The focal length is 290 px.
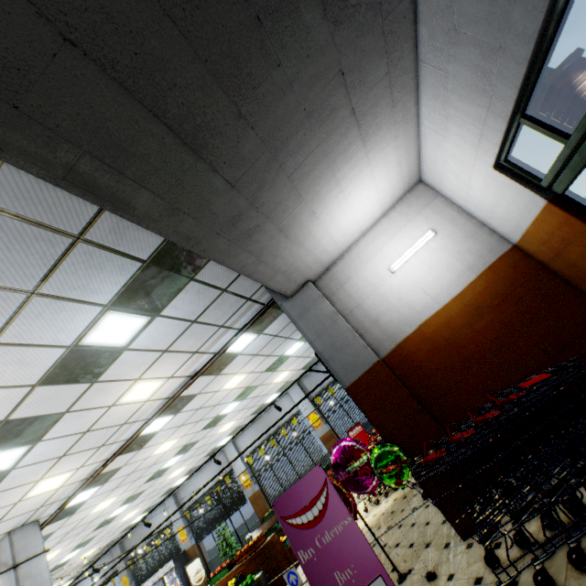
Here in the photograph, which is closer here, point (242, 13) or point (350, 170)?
point (242, 13)

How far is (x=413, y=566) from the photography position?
154 inches

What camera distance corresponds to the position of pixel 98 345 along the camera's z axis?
468 centimetres

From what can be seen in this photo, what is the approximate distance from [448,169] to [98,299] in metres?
5.18

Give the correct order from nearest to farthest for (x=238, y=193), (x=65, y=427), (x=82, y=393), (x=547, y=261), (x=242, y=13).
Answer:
(x=242, y=13)
(x=238, y=193)
(x=547, y=261)
(x=82, y=393)
(x=65, y=427)

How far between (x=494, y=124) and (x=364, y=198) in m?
1.75

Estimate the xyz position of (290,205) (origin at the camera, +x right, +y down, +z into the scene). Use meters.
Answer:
(-0.03, -1.03, 3.46)

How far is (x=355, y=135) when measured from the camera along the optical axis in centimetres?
326

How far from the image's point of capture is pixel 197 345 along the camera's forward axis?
6543 millimetres

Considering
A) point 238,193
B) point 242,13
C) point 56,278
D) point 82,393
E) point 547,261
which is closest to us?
point 242,13

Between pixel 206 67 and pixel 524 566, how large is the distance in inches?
176

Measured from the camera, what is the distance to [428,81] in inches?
123

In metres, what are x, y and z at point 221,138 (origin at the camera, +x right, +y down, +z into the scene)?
(-0.58, -1.24, 2.36)

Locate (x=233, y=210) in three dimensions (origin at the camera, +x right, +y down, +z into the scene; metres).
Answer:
(-0.60, -0.84, 2.98)

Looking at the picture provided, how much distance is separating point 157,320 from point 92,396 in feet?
6.98

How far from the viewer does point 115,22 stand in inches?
61.2

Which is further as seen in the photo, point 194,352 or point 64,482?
point 64,482

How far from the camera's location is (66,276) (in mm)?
3508

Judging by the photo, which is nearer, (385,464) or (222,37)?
(222,37)

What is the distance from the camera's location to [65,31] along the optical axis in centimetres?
147

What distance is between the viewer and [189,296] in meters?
5.14

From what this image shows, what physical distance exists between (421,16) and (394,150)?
1.45 meters

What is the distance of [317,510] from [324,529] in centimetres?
21
